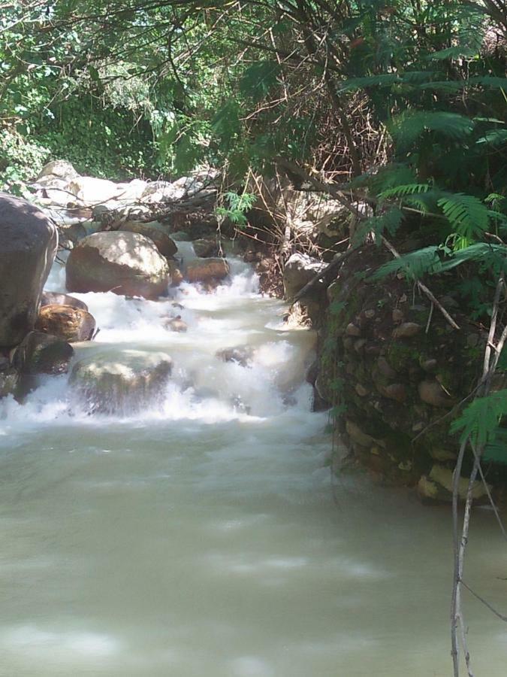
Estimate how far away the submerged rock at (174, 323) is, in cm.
865.6
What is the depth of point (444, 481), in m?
3.824
